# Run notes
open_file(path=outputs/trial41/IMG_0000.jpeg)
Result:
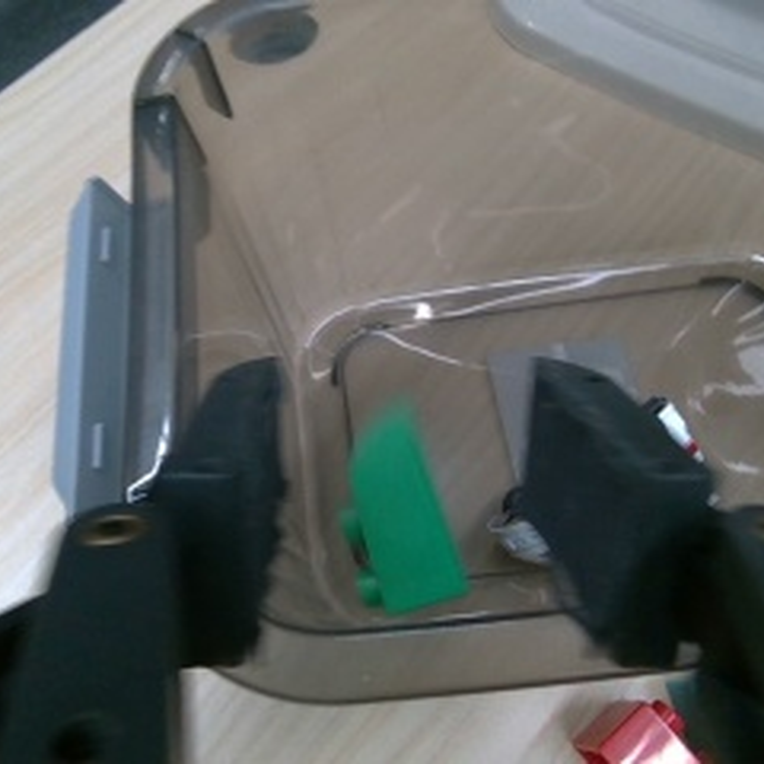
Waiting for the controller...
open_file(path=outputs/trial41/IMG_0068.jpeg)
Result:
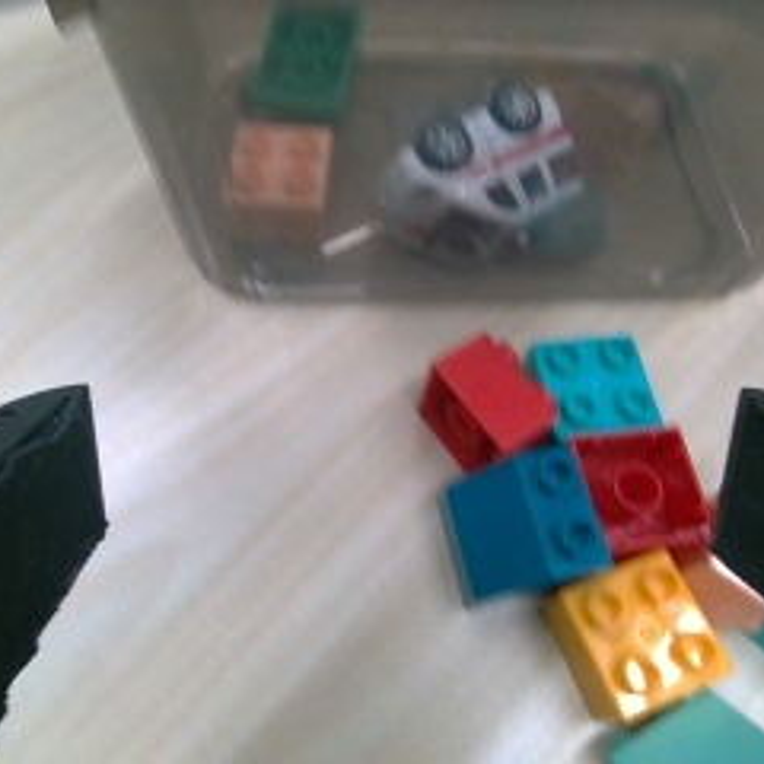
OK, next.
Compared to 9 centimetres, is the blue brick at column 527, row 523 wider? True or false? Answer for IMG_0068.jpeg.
False

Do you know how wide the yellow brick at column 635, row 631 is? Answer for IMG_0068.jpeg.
I'd say 3.5 centimetres.

